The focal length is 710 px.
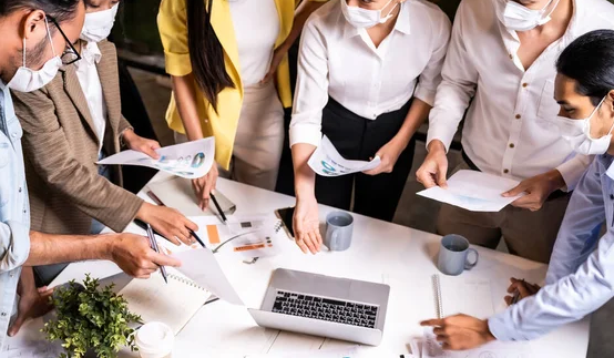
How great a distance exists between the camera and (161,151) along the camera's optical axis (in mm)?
2284

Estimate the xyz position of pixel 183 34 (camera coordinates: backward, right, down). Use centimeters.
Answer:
(-238, -41, -48)

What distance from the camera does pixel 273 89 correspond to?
268 cm

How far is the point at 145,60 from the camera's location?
4.48 meters

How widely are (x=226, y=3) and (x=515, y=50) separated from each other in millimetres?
926

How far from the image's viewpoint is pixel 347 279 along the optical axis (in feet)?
6.95

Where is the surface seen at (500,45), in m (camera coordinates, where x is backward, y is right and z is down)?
(-2.12, 0.58, -0.40)

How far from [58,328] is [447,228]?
4.65ft

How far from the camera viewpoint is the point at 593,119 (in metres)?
1.72

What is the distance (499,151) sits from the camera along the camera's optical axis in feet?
7.40

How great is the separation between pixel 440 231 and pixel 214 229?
860 millimetres

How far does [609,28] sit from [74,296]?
5.24 ft

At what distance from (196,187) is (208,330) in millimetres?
598

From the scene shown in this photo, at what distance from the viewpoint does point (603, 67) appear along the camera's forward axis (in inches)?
65.5

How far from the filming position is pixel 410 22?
2.28 meters

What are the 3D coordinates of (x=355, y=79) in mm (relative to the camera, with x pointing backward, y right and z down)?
(-2358, 159, -330)

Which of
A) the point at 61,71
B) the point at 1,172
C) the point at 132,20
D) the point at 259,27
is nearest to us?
the point at 1,172

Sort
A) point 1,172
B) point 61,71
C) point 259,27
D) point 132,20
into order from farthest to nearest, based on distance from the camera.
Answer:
point 132,20 > point 259,27 > point 61,71 > point 1,172

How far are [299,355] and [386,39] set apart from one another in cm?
103

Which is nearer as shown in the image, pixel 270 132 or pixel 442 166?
pixel 442 166

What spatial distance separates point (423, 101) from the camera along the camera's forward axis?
2.44 m

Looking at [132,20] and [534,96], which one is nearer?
[534,96]

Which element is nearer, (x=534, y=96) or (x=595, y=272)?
(x=595, y=272)
